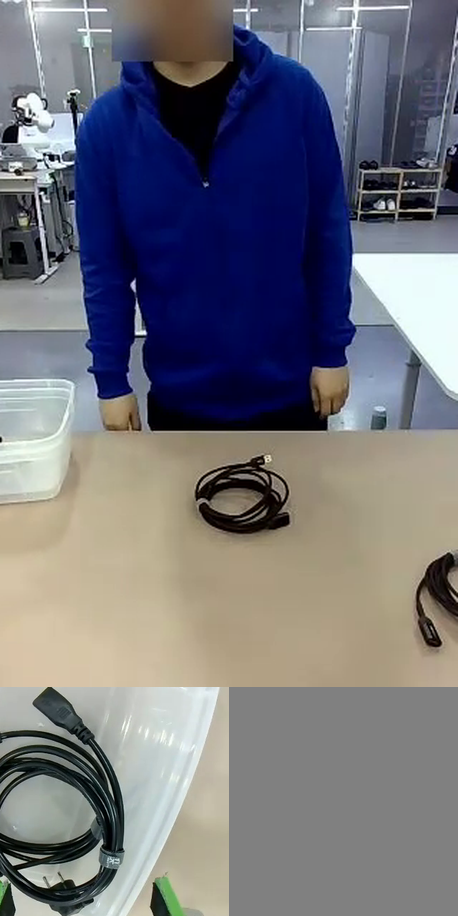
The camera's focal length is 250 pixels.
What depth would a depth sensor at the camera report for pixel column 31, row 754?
about 0.228 meters
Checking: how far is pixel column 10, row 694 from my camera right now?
about 0.208 meters
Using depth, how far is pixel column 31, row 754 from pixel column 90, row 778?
about 0.066 meters
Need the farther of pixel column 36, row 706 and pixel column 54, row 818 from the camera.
pixel column 54, row 818
